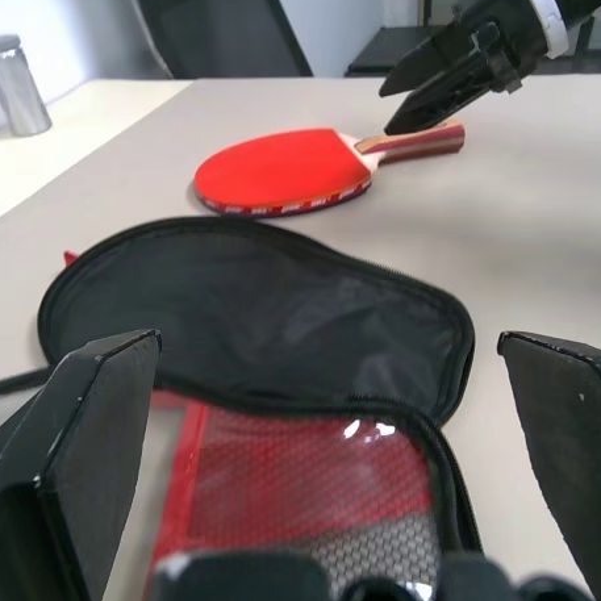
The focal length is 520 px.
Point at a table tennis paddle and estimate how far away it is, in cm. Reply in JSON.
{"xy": [317, 168], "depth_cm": 45.7}
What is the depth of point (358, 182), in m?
0.43
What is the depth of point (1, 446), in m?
0.06
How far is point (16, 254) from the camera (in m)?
0.40
